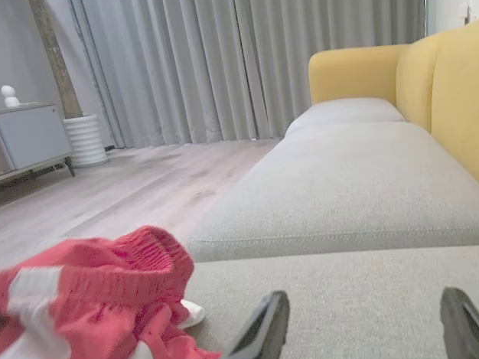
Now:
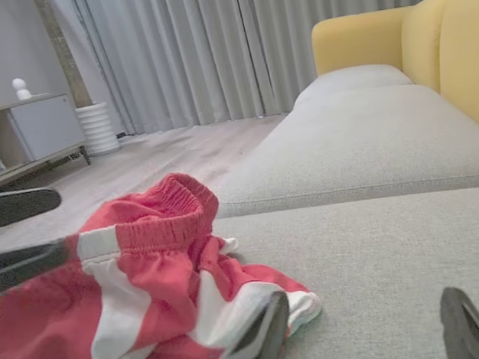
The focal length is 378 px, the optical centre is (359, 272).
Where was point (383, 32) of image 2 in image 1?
[379, 67]
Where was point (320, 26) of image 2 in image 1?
[317, 57]
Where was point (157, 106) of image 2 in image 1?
[149, 121]
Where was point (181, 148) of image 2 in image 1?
[170, 165]
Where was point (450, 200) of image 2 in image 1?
[434, 264]
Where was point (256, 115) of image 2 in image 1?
[249, 138]
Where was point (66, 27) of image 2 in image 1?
[62, 37]
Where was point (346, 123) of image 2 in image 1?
[333, 161]
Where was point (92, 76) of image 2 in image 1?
[85, 88]
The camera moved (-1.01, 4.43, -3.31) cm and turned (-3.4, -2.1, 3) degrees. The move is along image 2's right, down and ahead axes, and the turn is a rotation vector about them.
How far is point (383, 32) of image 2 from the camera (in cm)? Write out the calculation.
Match in image 1: (379, 67)
Lens distortion: small
Without the rotation = (379, 67) rotated by (3.4, 2.1, -3) degrees = (382, 35)
Shift in y = 35 - 32 = 3 px, too small to triangulate
Estimated depth ~ 243.5 cm
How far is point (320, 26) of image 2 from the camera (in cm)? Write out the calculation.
Match in image 1: (317, 57)
Lens distortion: small
Without the rotation = (317, 57) rotated by (3.4, 2.1, -3) degrees = (318, 29)
Shift in y = 29 - 26 = 3 px, too small to triangulate
Estimated depth ~ 254.6 cm
